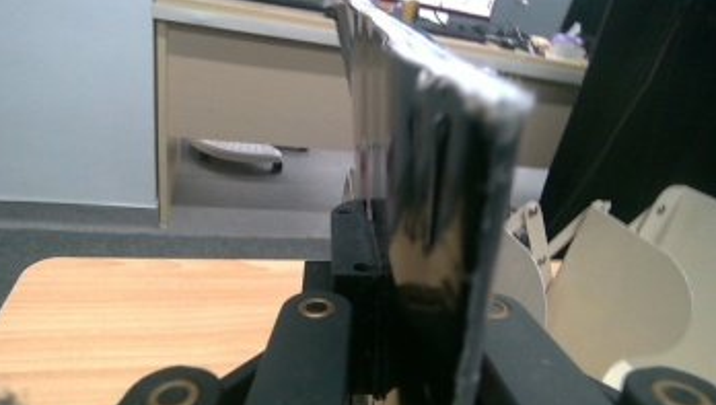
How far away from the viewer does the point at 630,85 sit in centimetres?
137.9

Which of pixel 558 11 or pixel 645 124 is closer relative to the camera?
pixel 645 124

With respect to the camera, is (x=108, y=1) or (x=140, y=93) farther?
(x=140, y=93)

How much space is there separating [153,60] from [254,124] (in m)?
0.353

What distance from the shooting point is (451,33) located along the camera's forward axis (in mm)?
1727

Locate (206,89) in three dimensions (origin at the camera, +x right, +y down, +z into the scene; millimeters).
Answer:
(-472, -351, 1366)

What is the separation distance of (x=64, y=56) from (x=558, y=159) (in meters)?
1.561

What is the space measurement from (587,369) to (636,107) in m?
1.274

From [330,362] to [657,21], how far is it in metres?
1.605

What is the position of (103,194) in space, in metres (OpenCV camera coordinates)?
(-0.836, -0.027, 1.415)

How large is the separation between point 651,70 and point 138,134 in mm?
1537

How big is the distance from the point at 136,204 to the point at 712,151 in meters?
1.793

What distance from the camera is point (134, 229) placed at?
4.810 feet

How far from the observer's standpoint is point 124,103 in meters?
1.295

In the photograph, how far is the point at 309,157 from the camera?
231.2 centimetres

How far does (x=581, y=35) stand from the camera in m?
2.086

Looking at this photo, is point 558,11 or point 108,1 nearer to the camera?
point 108,1

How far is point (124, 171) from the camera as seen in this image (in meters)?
1.397

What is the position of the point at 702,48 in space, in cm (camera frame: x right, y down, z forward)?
(96.7, -43.4, 131.8)

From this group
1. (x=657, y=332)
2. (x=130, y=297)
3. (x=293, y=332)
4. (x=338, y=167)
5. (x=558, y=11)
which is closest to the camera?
(x=293, y=332)

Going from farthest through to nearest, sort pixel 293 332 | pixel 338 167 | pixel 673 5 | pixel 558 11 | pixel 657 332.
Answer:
pixel 558 11, pixel 338 167, pixel 673 5, pixel 657 332, pixel 293 332

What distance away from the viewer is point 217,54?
132.2 cm

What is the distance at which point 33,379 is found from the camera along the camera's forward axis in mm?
287
